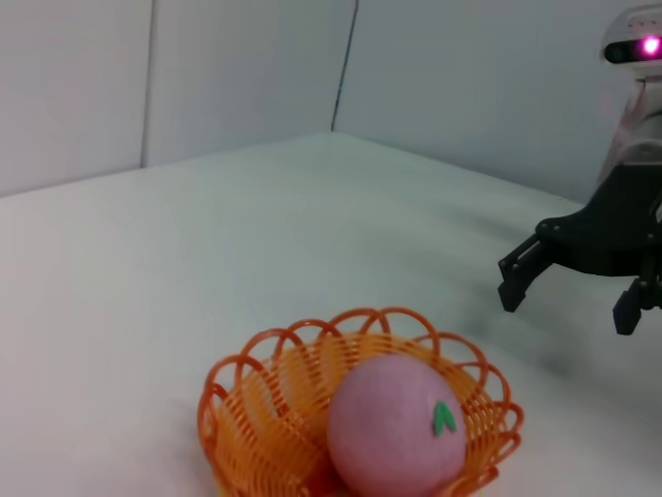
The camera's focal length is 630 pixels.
camera to the point at (214,432) distance pls
Measure in mm.
262 mm
What's farther from the viewpoint: the point at (179,290) or the point at (476,349)?
The point at (179,290)
Identify whichever of the point at (365,291) and the point at (77,353) lies farther from the camera.
The point at (365,291)
Give me the depth of the point at (68,180). Measure in mm.
560 mm
Please compute the straight-line distance between the point at (68,180) and the point at (365,291). Measure in mm.
287 mm
is the camera less than 1000 mm away from the point at (534,291)
Yes
